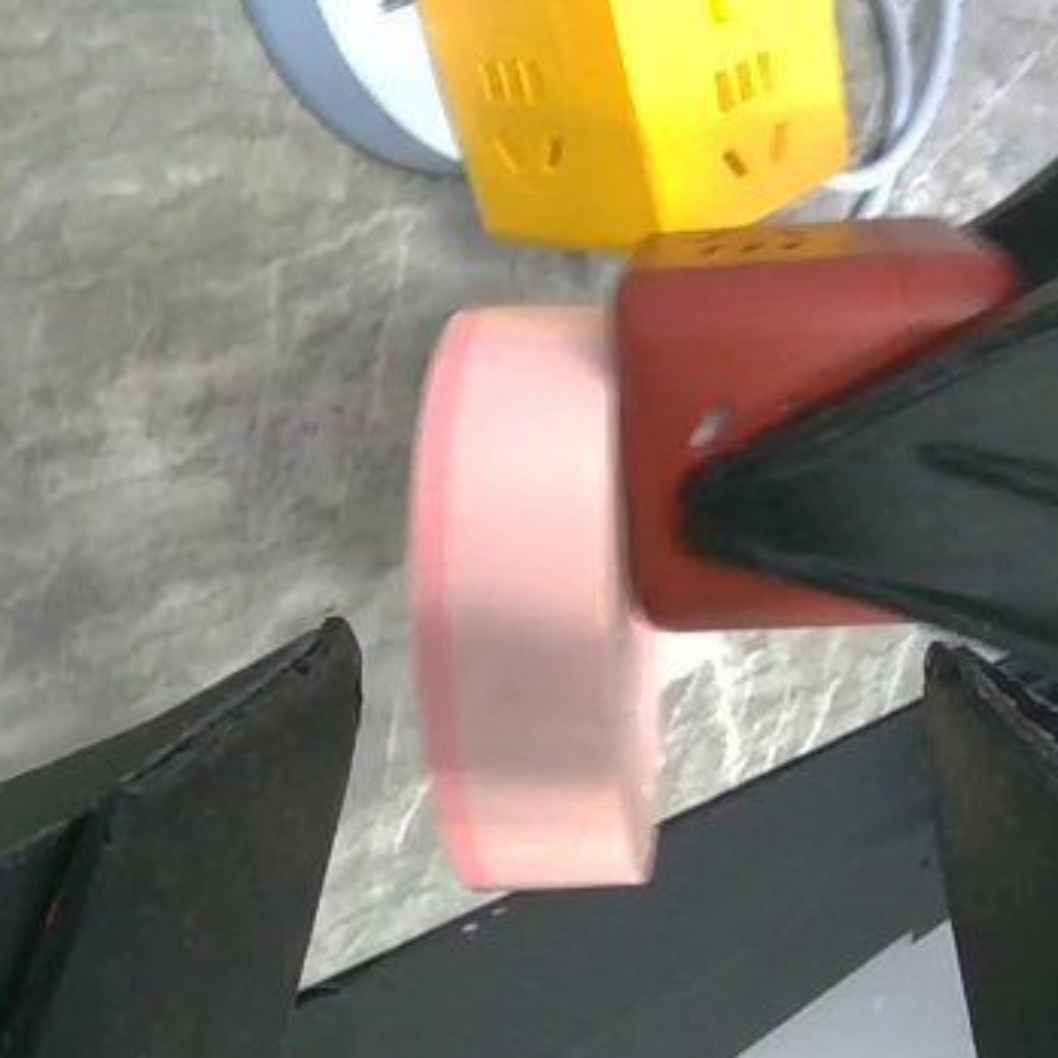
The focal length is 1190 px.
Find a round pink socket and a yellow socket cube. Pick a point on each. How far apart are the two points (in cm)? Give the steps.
Round pink socket: pixel (530, 643), depth ≈ 16.2 cm
Yellow socket cube: pixel (639, 71), depth ≈ 21.1 cm
Difference in the image plane ≈ 9.7 cm
Depth difference = 21.1 - 16.2 = 4.9 cm
Straight-line distance = sqrt(difference in the image plane^2 + depth difference^2) = sqrt(9.7^2 + 4.9^2) = 10.9 cm
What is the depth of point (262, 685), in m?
0.122
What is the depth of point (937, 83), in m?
0.413
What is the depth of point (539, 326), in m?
0.184
